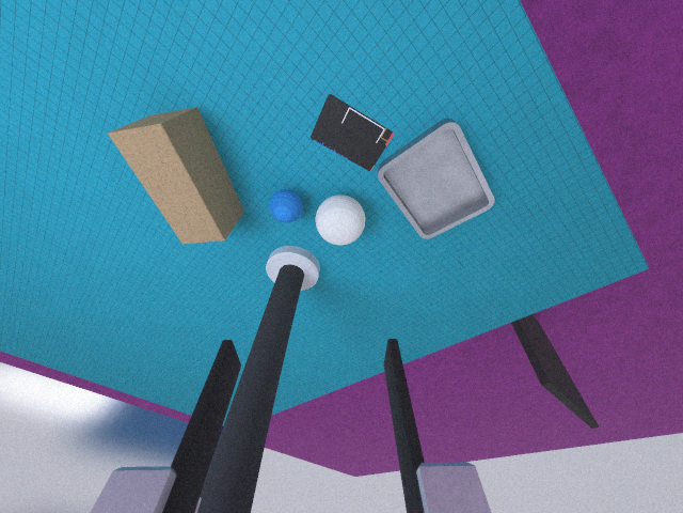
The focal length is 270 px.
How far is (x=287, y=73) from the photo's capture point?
0.932ft

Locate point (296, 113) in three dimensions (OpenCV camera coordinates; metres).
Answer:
(-0.052, -0.165, 0.309)

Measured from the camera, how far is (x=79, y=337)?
0.69m

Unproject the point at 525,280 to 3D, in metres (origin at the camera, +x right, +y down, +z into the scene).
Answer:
(0.307, 0.040, 0.447)

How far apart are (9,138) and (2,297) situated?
475 mm

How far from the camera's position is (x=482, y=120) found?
0.30 metres

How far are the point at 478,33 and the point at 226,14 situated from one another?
0.24 metres

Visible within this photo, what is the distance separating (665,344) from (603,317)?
1.941 feet

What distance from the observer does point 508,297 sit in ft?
1.56

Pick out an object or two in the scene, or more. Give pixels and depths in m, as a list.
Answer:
- box [181, 173]: 0.289 m
- tray [437, 180]: 0.344 m
- card [350, 133]: 0.317 m
- ball [339, 219]: 0.326 m

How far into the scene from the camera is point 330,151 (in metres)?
0.33

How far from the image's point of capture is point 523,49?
0.843 ft

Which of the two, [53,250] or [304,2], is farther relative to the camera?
[53,250]

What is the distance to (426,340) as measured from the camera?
0.58 meters

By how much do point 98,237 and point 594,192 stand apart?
75.2 cm

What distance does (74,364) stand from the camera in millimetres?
807

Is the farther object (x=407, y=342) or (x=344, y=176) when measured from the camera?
(x=407, y=342)

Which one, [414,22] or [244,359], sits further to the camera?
[244,359]
